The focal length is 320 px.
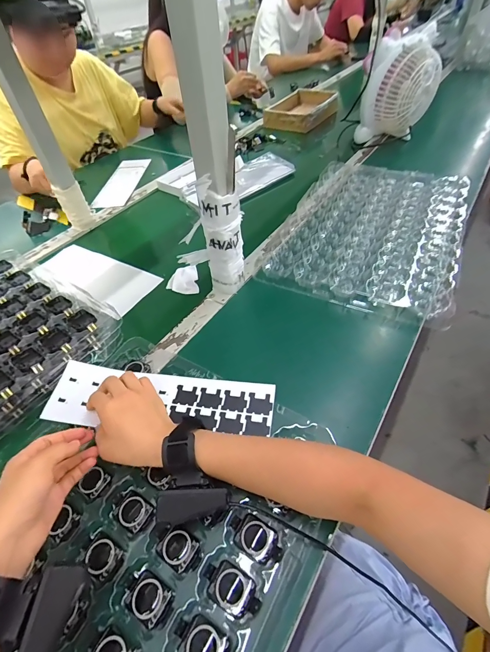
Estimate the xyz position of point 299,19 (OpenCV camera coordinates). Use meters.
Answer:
(0.289, -1.624, 1.683)

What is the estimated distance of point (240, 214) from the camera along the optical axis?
1.605ft

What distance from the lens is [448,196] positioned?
0.748 metres

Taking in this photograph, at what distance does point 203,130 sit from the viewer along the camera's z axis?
1.251 feet

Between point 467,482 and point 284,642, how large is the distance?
112.6 centimetres

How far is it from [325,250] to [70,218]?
0.588 meters

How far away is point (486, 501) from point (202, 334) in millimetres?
1135

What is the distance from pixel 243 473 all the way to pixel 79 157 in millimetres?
1153

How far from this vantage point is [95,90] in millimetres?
1036

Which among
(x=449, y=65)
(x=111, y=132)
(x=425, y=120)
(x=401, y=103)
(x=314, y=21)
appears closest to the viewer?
(x=401, y=103)

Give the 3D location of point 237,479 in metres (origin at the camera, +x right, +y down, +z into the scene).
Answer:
(-0.008, 0.158, 0.325)

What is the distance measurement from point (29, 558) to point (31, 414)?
0.247 m

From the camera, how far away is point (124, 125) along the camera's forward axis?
113.5 cm

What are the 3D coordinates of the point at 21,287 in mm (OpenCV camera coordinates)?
(-394, -67, 561)

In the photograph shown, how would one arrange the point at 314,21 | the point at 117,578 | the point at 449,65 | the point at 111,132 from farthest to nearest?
the point at 314,21 > the point at 449,65 > the point at 111,132 > the point at 117,578

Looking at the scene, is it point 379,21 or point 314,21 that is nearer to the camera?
point 379,21

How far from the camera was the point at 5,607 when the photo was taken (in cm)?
23.3

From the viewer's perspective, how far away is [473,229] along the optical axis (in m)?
2.224

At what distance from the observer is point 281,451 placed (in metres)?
0.323

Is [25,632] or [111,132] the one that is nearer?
[25,632]

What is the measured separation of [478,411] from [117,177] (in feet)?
4.886

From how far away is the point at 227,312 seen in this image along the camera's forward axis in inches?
26.09

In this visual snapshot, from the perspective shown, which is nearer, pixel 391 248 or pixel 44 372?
pixel 44 372
